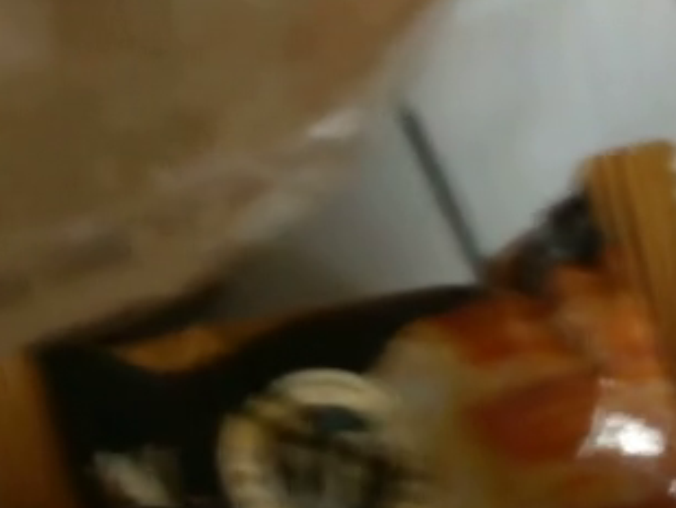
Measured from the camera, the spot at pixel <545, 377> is 6 in away.
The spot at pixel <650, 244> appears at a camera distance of 6 in.
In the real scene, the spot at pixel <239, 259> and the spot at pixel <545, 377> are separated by 2 in, point to point.
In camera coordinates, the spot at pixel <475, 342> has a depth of 6 in.
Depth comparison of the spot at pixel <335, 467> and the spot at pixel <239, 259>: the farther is the spot at pixel <239, 259>.
